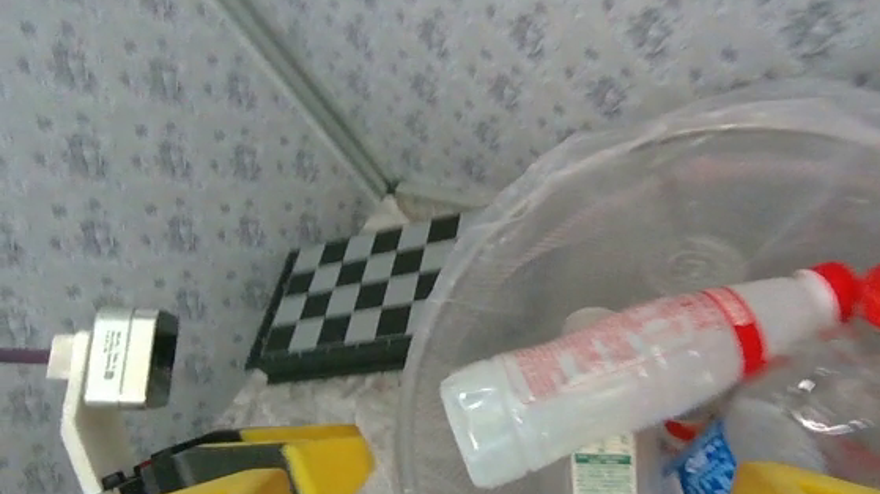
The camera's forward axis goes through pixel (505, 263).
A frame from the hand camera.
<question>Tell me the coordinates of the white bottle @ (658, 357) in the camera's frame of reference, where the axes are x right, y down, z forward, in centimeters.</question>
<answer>(6.7, 4.1, 27.0)</answer>
